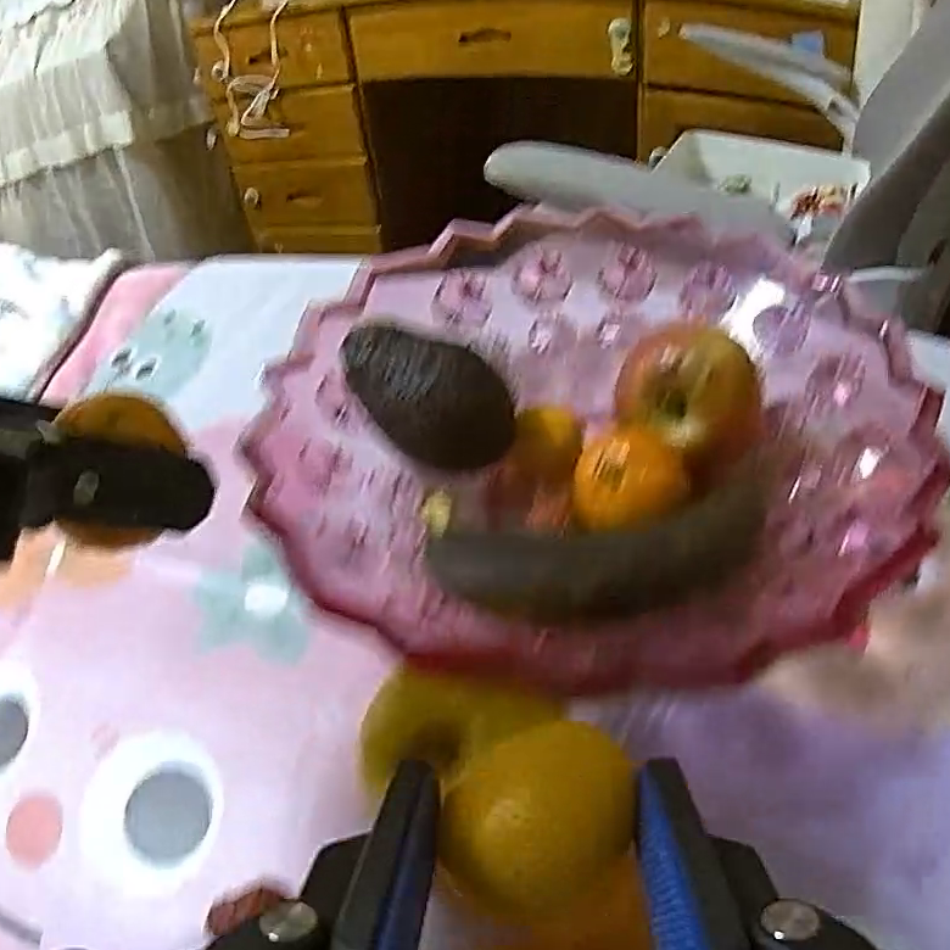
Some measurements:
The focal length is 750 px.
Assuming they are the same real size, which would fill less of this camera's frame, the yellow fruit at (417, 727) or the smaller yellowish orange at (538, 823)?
the yellow fruit
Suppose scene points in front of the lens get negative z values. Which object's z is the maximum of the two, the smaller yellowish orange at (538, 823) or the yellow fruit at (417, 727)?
the smaller yellowish orange
